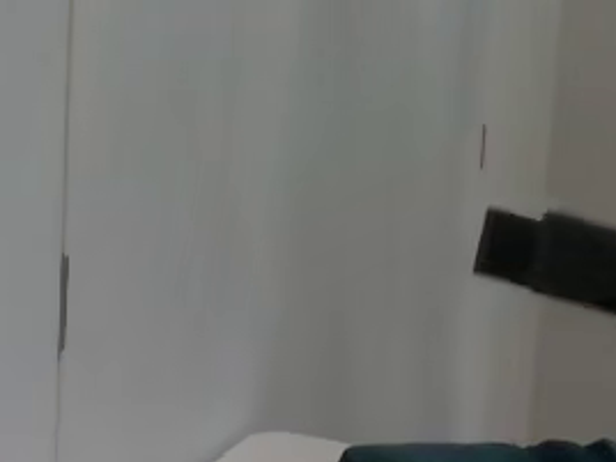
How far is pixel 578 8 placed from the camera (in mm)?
1532

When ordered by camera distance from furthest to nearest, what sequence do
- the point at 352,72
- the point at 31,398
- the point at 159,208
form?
the point at 352,72 → the point at 159,208 → the point at 31,398

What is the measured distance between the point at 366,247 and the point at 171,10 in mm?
358

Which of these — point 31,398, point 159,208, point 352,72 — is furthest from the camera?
point 352,72

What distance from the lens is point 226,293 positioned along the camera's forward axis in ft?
2.533

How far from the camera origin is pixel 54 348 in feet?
1.996

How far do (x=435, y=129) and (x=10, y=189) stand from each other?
609 millimetres

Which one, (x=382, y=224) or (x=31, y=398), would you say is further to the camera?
(x=382, y=224)

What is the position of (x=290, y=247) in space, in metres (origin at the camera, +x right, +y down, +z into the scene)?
(-0.011, 0.010, 0.856)

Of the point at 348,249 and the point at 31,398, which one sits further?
the point at 348,249

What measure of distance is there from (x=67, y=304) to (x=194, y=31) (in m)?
0.161

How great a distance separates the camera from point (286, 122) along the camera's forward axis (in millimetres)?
822

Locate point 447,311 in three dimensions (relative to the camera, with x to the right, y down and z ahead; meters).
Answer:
(0.120, 0.069, 1.225)

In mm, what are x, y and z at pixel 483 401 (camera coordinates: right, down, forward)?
(171, 165, 1390)

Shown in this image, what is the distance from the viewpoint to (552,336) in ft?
5.234

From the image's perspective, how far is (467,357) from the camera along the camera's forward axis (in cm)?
131.6

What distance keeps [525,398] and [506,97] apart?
400 mm

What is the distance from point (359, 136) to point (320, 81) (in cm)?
9.2

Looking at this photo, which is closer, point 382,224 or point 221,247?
point 221,247

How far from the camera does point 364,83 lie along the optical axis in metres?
0.945

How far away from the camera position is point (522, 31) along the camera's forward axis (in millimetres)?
1363

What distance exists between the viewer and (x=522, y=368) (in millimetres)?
1548

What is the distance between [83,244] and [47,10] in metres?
0.111
